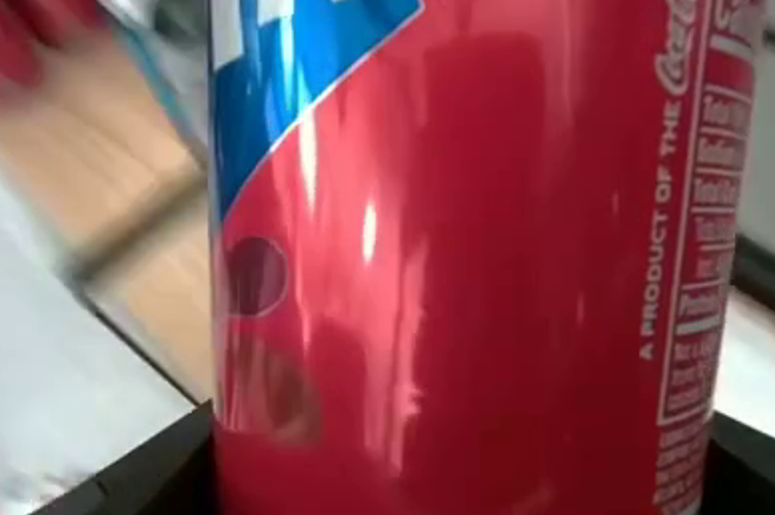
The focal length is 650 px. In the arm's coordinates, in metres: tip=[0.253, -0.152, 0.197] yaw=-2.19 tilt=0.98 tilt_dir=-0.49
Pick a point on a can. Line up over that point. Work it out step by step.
Can: at (484, 306)
Where the gripper would land: (442, 434)
Gap right in the picture ≈ 0.009 m
Gap up in the picture ≈ -0.009 m, after correcting for the viewing angle (in raw pixels, the point is above the landing spot)
Picture right, in the arm's axes = (cos(yaw), sin(yaw)) = (cos(-2.19), sin(-2.19)) = (-0.580, -0.814)
Picture up, in the arm's axes = (-sin(yaw), cos(yaw)) = (0.814, -0.580)
Move = gap right × picture right + gap up × picture up = 0.009 × (-0.580, -0.814) + (-0.009) × (0.814, -0.580) = (-0.013, -0.002) m
New position = tip + move = (0.253, -0.152) + (-0.013, -0.002) = (0.240, -0.154) m
Distance to move = √((-0.013)² + (-0.002)²) = 0.013 m
Already lined up (within 0.02 m)? 0.013 < 0.02, so yes
